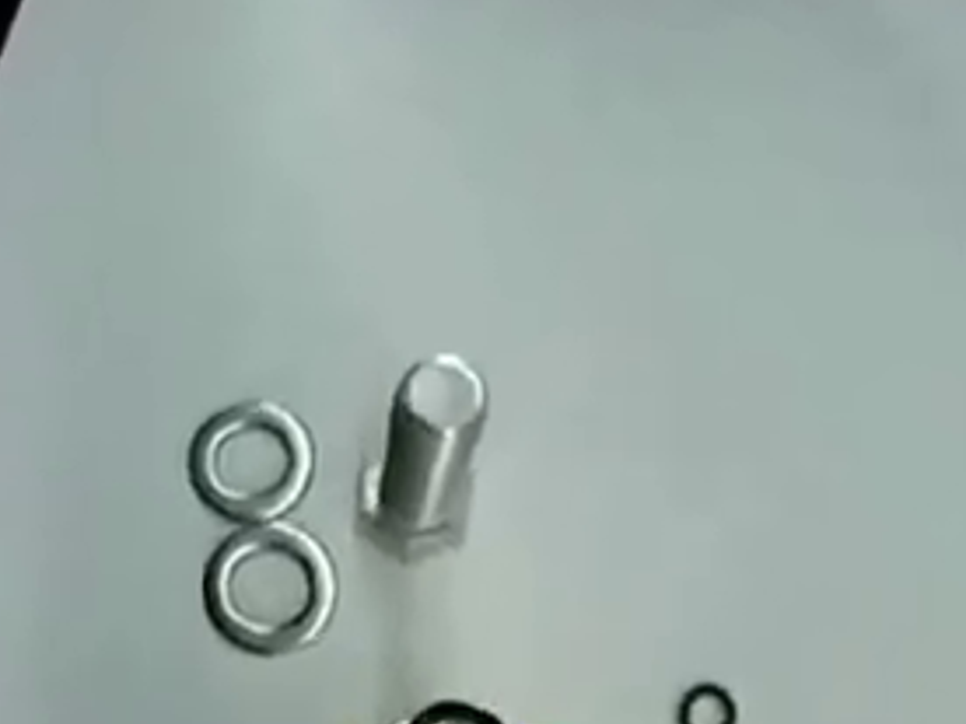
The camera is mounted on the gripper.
The scene depth at the small steel washer seen at column 257, row 414 is 216 mm.
The width of the small steel washer seen at column 257, row 414 is 36 mm.
The distance from the small steel washer seen at column 257, row 414 to the small black washer seen at column 708, row 711 is 158 mm.
